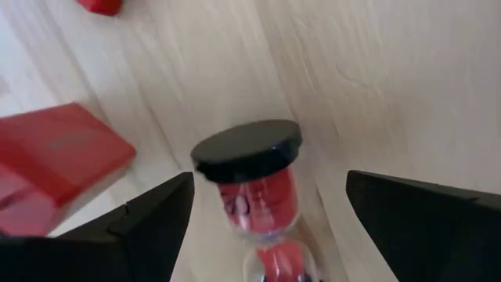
- For a person standing opposite the camera and facing it, which side of the red hourglass at pixel x=252, y=188 is the flat red block at pixel x=54, y=160 on from their point of view, right or left?
(A) left
(B) right
- (B) right
- Going sideways from the right border of the picture to the flat red block at pixel x=54, y=160, would the path cross the red hourglass at pixel x=252, y=188's horizontal position?
(A) no
(B) yes
- (B) yes
